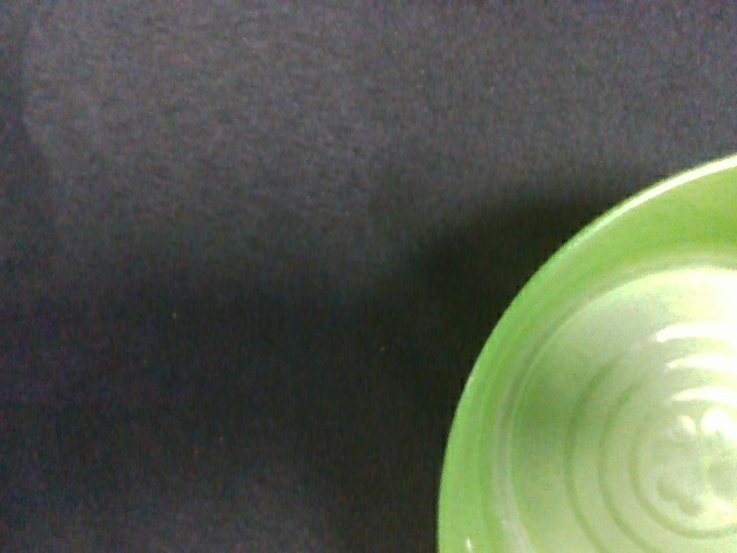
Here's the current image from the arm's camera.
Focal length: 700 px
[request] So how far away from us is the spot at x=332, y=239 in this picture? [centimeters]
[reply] approx. 15.4 centimeters
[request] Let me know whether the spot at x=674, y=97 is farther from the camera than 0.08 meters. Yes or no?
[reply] yes
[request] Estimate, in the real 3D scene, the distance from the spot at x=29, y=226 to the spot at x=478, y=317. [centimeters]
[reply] approx. 10.1 centimeters
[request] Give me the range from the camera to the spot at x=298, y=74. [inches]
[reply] approx. 6.1 inches
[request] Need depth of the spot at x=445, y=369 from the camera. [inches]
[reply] approx. 6.0 inches
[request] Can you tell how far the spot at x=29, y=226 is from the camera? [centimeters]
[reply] approx. 15.5 centimeters
